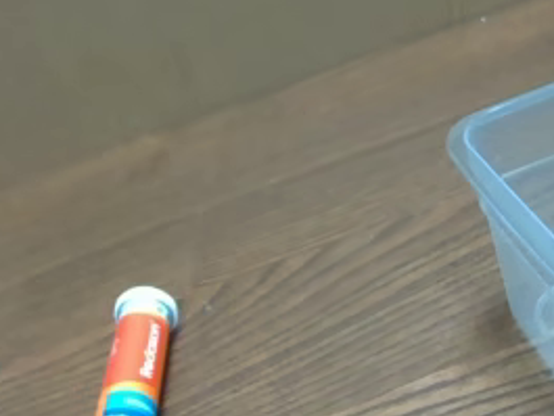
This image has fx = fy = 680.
From the lens, pixel (310, 260) is about 40.3 cm away.
The camera's distance to pixel (381, 93) comes out to 55.0 cm.
From pixel (540, 21) to pixel (421, 220) it is 27.8 cm.
Of pixel (525, 159) and pixel (377, 197), the camera is farther from pixel (377, 197).
Given pixel (237, 325) and pixel (540, 21), the farther one from the lens is pixel (540, 21).
Pixel (421, 220) appears at a camera distance of 40.1 cm.
